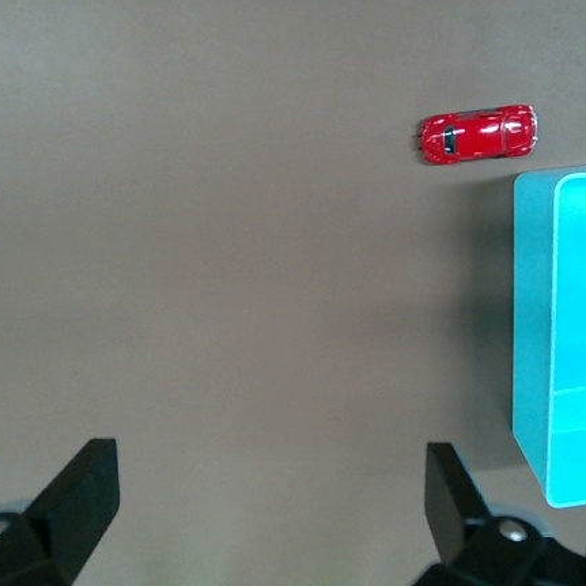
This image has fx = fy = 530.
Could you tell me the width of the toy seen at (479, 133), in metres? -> It measures about 0.044 metres.
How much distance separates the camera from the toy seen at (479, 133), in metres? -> That's 0.483 metres.
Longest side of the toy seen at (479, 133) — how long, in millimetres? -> 109 millimetres end to end.
